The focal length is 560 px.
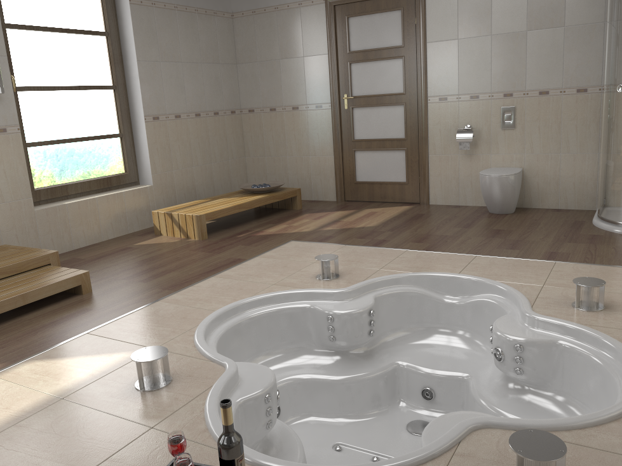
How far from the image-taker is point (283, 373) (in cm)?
319

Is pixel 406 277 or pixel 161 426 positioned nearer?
pixel 161 426

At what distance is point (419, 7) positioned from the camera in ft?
17.4

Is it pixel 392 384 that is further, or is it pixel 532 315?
pixel 392 384

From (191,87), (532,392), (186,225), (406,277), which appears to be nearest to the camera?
(532,392)

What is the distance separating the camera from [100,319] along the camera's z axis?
3.11 meters

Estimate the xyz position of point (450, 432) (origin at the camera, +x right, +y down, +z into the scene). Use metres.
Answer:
(0.45, 0.65, 1.83)

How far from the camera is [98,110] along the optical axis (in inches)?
203

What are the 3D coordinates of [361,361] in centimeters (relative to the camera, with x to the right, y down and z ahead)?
(29, 74, 324)

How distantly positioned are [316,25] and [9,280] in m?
3.94

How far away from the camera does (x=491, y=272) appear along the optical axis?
11.3 feet

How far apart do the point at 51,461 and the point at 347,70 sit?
4843 mm

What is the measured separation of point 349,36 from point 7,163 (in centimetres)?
342

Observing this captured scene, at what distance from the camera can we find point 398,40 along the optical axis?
18.1 ft

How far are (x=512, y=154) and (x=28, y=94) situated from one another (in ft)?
13.8

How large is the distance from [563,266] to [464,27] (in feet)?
8.79

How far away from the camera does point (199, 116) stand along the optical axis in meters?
6.03

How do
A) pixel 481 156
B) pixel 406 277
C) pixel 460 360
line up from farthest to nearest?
pixel 481 156, pixel 406 277, pixel 460 360

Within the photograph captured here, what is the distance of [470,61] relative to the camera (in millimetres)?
5193

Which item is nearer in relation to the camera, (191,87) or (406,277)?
(406,277)

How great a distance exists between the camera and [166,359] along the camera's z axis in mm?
2321

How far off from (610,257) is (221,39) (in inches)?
180

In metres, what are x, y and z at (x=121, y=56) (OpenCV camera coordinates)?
(-1.79, -1.67, 5.33)
